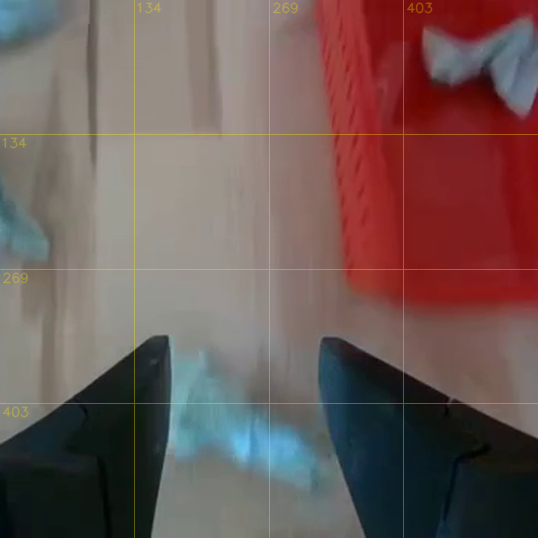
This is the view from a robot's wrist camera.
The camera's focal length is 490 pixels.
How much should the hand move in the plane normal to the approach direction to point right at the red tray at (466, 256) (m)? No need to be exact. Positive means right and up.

0.08, 0.01

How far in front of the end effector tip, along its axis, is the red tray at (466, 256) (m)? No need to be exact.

0.05

